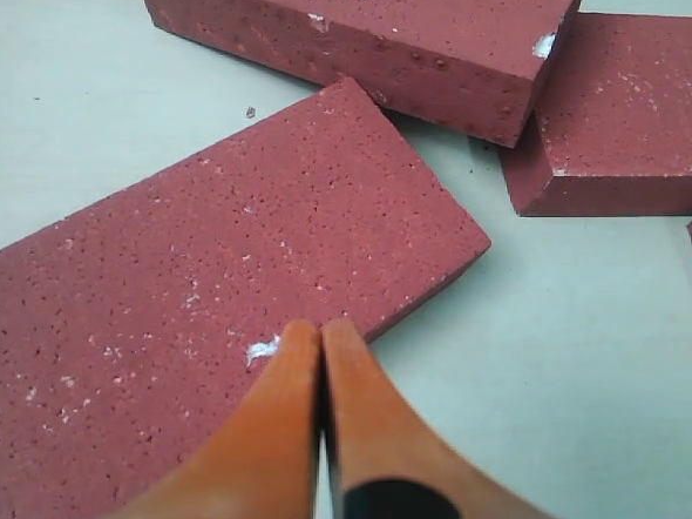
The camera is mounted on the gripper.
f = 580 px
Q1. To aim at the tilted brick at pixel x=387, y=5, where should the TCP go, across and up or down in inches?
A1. Right: 1.4 inches / up: 2.6 inches

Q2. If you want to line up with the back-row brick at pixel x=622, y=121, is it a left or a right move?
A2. Right

